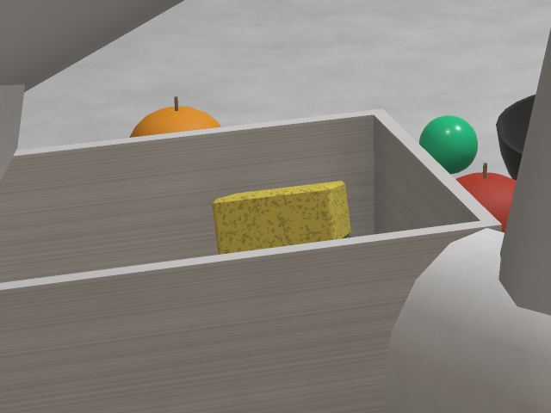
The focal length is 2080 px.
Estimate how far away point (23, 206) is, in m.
1.23
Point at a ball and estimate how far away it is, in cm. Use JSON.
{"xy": [450, 142], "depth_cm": 148.7}
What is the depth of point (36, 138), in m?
1.60
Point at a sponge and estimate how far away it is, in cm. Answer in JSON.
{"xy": [281, 217], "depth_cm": 113.0}
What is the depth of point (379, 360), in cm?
111.4
